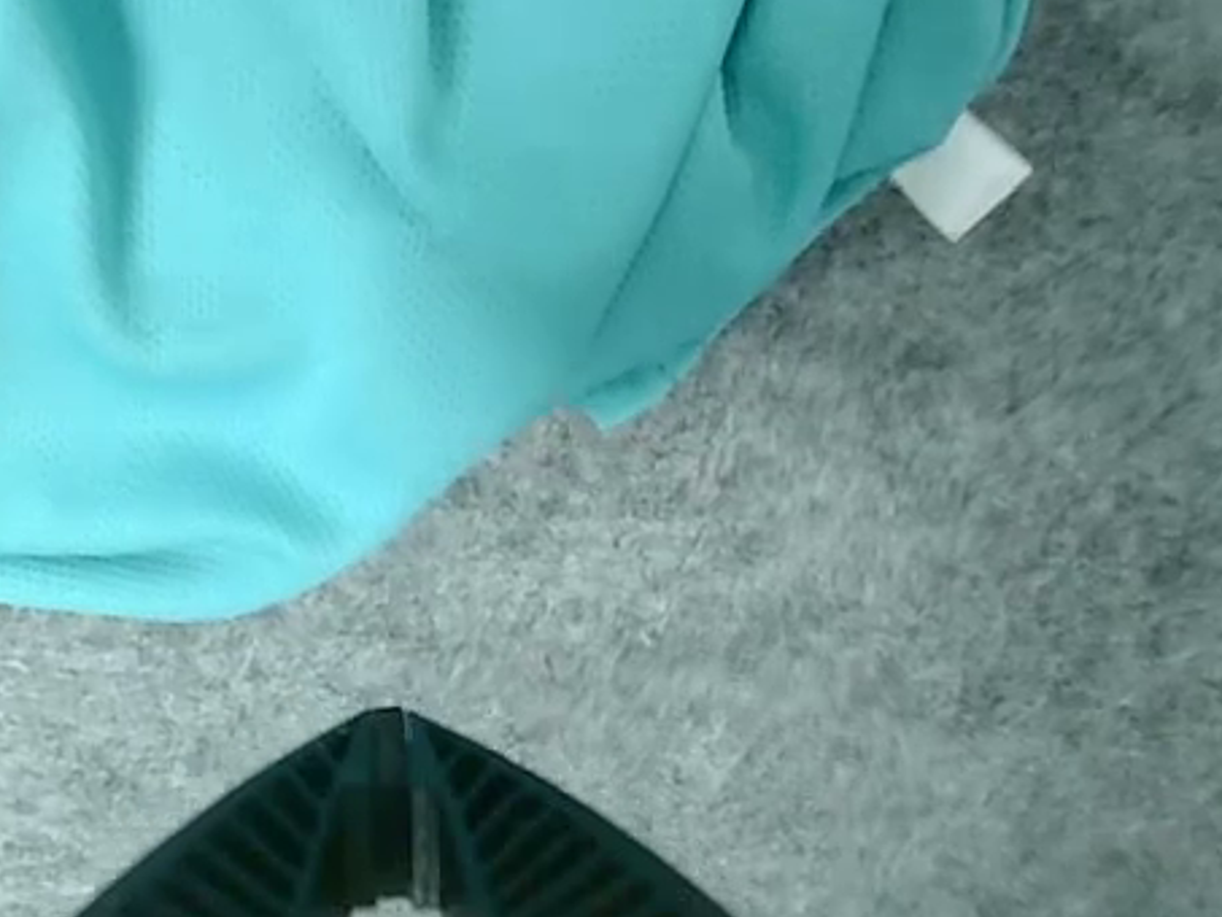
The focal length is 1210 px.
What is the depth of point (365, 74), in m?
0.129
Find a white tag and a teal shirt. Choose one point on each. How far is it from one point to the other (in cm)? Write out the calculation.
White tag: at (958, 176), depth ≈ 15.9 cm
Teal shirt: at (238, 209), depth ≈ 15.1 cm
Offset in the image plane ≈ 9.2 cm
Depth offset = 15.9 - 15.1 = 0.8 cm
Distance = √(offset in the image plane² + depth offset²) = √(9.2² + 0.8²) = 9.2 cm
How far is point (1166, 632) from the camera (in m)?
0.206
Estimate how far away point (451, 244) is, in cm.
14.3
